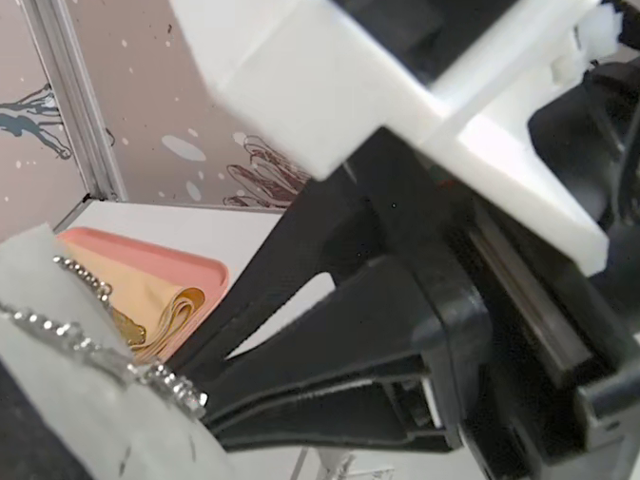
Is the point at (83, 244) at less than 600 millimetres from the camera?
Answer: no
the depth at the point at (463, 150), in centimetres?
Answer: Roughly 10.9 centimetres.
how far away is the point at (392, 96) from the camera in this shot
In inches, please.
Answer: Approximately 3.8 inches.
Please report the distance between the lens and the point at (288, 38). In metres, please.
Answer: Roughly 0.087 metres from the viewpoint.
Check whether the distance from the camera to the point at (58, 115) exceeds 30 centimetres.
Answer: yes
